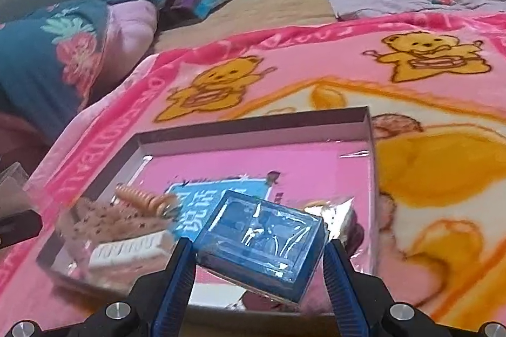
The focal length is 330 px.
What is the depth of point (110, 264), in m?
0.239
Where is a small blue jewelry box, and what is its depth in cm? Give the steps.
Pixel: (260, 238)
Edge pixels: (205, 223), (317, 265)
Apparent size = sqrt((317 - 205)^2 + (265 - 223)^2) = 120 px
Real size: about 4.3 cm
Distance = focal length * real size / apparent size = 330 * 4.3 / 120 = 11.8 cm
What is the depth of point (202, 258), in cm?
11.6
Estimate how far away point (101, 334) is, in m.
0.064
